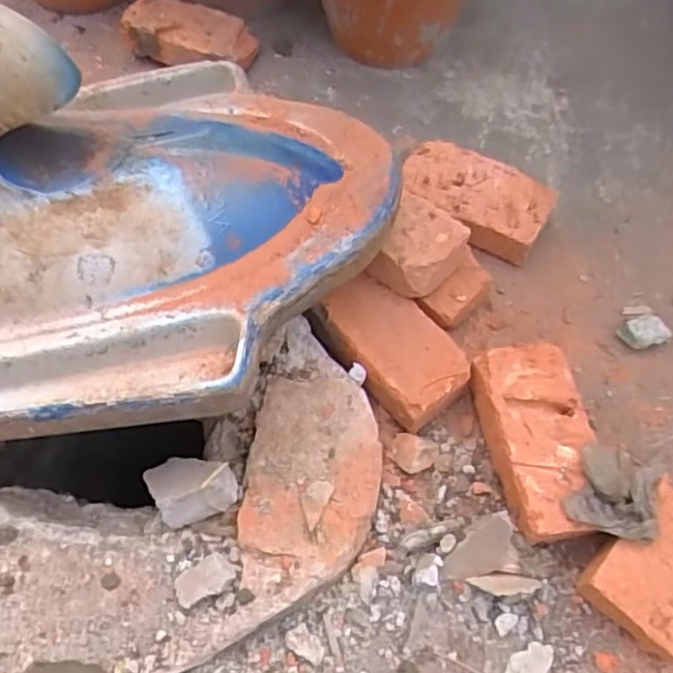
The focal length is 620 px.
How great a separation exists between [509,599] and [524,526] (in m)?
0.060

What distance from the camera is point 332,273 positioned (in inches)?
18.77

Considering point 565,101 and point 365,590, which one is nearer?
point 365,590

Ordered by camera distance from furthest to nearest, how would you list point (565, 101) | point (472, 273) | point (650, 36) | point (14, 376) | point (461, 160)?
point (650, 36) → point (565, 101) → point (461, 160) → point (472, 273) → point (14, 376)

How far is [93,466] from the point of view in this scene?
74.1 centimetres

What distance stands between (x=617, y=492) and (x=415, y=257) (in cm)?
25.2

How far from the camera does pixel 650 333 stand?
0.593 m

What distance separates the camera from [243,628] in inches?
17.96

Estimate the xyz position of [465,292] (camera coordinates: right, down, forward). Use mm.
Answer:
(122, -42, 589)

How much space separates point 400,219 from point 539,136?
296mm

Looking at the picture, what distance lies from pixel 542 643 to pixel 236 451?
0.931ft

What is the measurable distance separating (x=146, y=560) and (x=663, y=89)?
0.849 metres

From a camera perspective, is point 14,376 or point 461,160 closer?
point 14,376

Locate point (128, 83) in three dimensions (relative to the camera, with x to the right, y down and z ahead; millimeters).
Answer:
(-218, -264, 649)

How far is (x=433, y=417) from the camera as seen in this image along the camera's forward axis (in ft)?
1.842

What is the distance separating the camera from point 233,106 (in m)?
0.603

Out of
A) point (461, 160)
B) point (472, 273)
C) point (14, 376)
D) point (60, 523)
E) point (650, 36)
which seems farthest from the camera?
point (650, 36)

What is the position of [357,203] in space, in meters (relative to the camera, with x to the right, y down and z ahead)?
(0.017, -0.107, 0.501)

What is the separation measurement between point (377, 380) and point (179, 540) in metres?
0.208

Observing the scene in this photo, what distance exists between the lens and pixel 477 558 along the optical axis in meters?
0.479

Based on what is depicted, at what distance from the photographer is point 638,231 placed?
0.681 meters

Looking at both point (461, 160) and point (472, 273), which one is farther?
point (461, 160)

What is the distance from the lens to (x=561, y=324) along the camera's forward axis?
2.029 feet
